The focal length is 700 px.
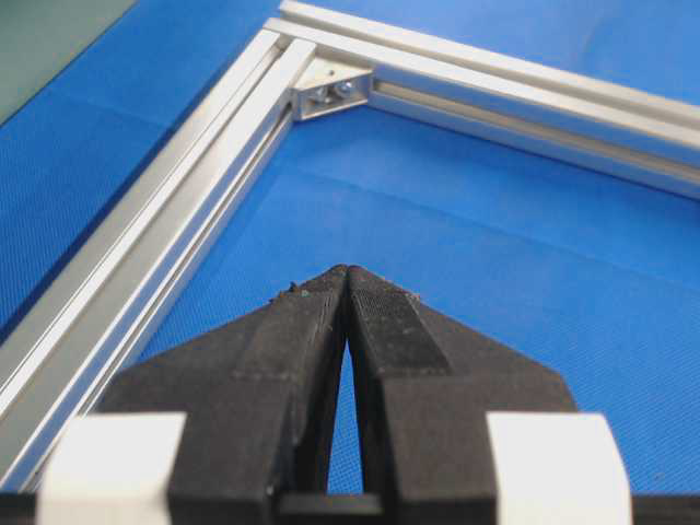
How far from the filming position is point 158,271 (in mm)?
249

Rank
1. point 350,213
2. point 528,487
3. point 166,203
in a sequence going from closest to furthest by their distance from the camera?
point 528,487
point 166,203
point 350,213

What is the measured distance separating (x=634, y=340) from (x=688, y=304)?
0.03 meters

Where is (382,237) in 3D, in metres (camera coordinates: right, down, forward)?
(0.019, -0.008, 0.293)

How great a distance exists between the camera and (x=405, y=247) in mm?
290

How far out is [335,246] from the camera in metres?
0.29

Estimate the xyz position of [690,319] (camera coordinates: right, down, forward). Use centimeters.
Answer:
(14.0, 2.5, 27.4)

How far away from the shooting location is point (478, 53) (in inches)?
12.99

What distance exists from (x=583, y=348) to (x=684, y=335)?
42mm

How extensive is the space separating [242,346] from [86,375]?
0.502ft

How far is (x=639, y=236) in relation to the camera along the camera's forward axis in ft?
0.99

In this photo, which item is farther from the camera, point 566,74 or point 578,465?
point 566,74

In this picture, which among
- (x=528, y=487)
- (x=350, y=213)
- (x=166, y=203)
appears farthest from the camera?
(x=350, y=213)

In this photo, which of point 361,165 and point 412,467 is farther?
point 361,165

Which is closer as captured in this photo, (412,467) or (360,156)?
(412,467)

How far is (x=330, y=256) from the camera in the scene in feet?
0.93

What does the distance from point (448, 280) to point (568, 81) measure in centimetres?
11.5

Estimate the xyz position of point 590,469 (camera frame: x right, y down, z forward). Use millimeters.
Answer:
(23, 19, 63)

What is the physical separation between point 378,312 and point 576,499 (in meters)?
0.05

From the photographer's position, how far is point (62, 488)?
62 mm

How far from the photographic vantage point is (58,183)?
0.30 metres

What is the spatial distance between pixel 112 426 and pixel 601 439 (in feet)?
0.15

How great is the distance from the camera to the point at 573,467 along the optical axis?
63 millimetres
